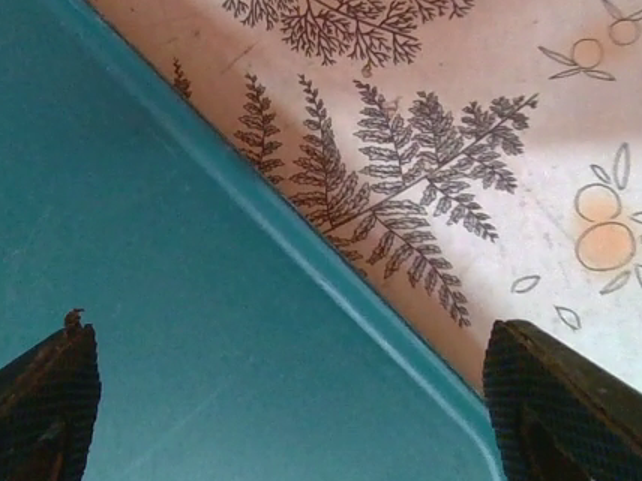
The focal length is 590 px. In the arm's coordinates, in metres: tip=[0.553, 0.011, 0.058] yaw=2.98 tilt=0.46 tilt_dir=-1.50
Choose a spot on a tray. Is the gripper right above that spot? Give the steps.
Tray: at (3, 171)
Going straight down, the gripper lands at: (312, 292)
Gap right in the picture ≈ -0.075 m
Gap up in the picture ≈ 0.029 m
Picture right, in the arm's axes = (cos(yaw), sin(yaw)) = (cos(2.98), sin(2.98)) = (-0.987, 0.161)
Picture up, in the arm's axes = (-sin(yaw), cos(yaw)) = (-0.161, -0.987)
Move = gap right × picture right + gap up × picture up = -0.075 × (-0.987, 0.161) + 0.029 × (-0.161, -0.987) = (0.069, -0.041) m
New position = tip + move = (0.553, 0.011) + (0.069, -0.041) = (0.622, -0.030) m
Distance to move = √(0.069² + (-0.041)²) = 0.080 m
Lined up (within 0.02 m)? 0.080 ≥ 0.02, so no
